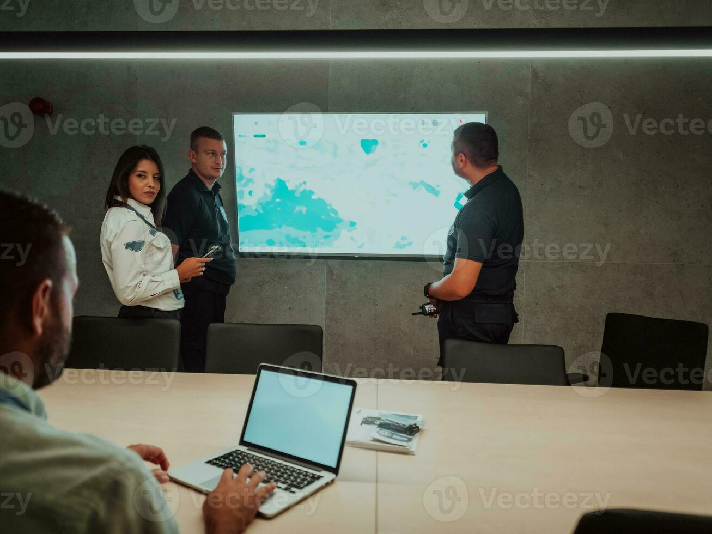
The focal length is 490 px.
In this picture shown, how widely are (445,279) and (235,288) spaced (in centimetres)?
208

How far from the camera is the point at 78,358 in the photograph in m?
2.39

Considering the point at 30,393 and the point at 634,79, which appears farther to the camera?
the point at 634,79

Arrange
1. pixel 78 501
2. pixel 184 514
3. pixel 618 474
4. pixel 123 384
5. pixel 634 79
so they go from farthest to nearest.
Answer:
pixel 634 79 > pixel 123 384 > pixel 618 474 > pixel 184 514 > pixel 78 501

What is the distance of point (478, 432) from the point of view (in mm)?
1632

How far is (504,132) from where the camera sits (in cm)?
392

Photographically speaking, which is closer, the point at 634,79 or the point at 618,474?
the point at 618,474

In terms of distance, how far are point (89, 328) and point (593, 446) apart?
89.1 inches

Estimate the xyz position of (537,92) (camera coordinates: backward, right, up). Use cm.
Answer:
(-391, 142, 137)

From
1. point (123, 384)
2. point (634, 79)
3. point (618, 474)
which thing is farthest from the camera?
point (634, 79)

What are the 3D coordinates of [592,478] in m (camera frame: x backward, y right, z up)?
(-1.34, 0.63, -0.57)

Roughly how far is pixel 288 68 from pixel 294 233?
1.32m

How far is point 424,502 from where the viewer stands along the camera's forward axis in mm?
1194

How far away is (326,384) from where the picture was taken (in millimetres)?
1372

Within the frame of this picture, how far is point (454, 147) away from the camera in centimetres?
269

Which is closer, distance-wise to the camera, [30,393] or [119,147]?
[30,393]

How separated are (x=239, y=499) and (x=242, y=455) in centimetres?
31

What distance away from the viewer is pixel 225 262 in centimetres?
345

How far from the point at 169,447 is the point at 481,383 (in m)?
1.36

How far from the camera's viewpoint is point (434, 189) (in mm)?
3807

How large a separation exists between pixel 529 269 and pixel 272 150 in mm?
2268

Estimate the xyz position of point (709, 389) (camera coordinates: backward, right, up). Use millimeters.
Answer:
(-4069, 2846, -987)

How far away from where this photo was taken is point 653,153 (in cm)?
391
